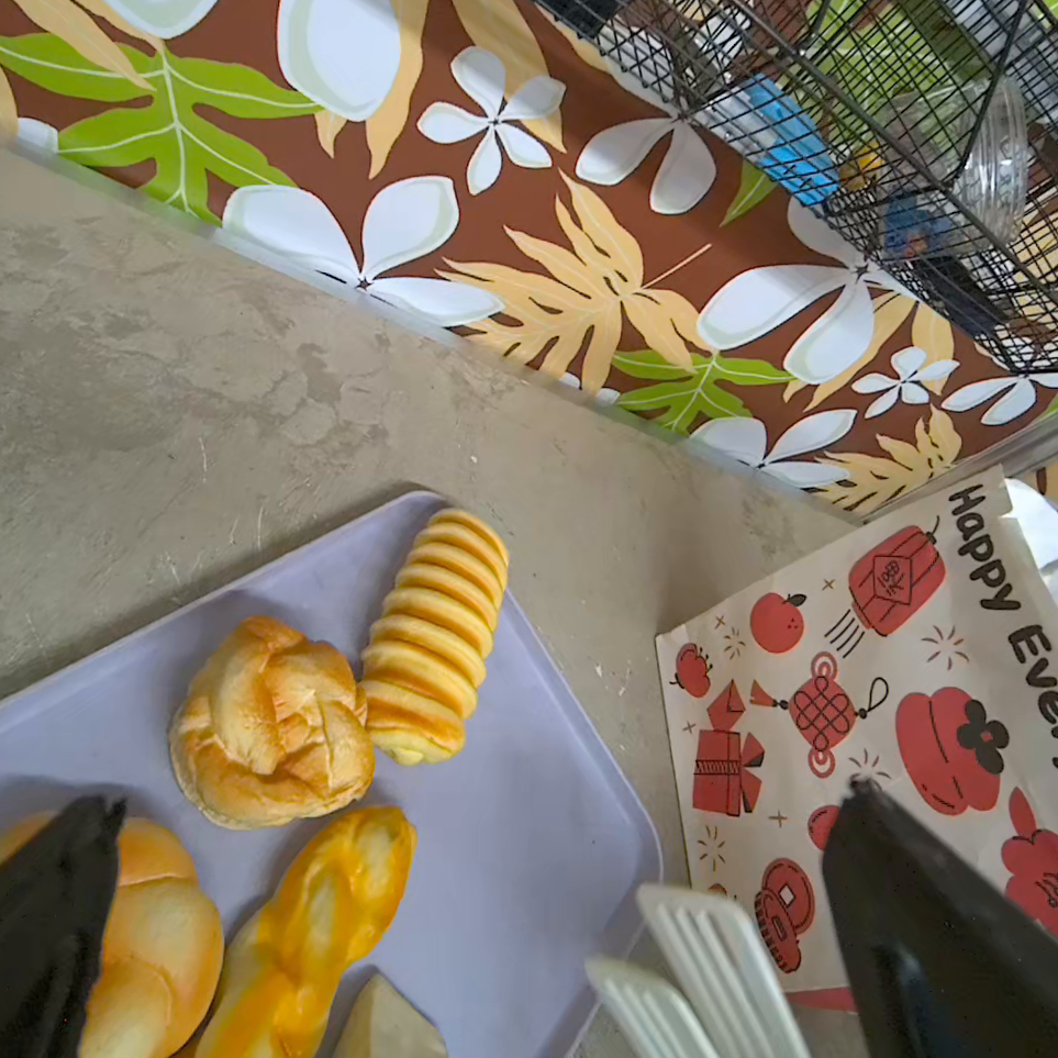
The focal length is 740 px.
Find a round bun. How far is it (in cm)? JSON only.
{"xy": [266, 741], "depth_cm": 31.4}
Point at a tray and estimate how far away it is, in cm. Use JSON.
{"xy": [536, 841], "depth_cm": 41.5}
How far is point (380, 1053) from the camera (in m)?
0.284
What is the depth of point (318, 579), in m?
0.417
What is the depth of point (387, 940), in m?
0.344
